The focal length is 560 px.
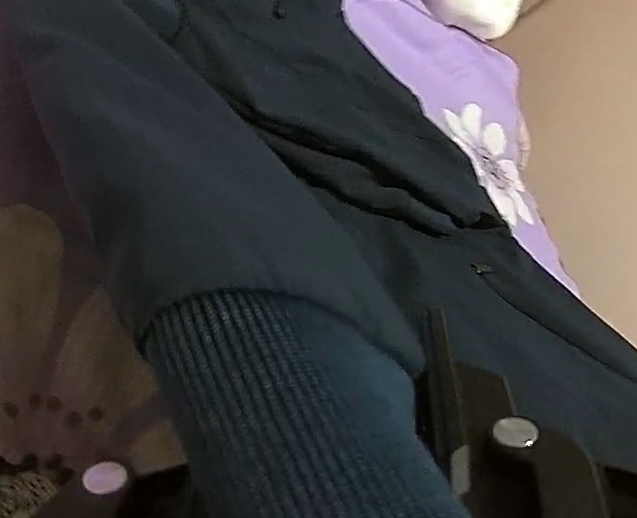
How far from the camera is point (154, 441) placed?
0.21m

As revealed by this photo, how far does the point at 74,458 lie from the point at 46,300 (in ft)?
0.21

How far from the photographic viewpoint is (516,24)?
1665 millimetres

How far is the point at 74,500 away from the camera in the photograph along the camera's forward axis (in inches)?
2.85

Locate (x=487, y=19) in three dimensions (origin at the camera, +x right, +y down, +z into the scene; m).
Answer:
(0.300, -0.428, 0.909)

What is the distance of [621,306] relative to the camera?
1.17 metres

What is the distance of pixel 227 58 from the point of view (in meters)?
0.33

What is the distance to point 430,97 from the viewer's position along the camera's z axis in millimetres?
816

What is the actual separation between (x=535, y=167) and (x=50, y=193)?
1447 millimetres

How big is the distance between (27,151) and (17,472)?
0.14 metres

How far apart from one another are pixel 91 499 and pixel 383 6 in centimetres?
83.0

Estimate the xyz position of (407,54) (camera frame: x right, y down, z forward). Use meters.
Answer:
(0.134, -0.314, 0.812)

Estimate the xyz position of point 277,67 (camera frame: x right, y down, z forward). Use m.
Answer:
(-0.030, -0.132, 0.374)

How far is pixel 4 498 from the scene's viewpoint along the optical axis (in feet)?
0.51

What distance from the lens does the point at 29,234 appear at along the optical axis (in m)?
0.21

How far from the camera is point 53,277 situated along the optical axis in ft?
0.70

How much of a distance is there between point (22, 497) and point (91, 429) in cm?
4.1
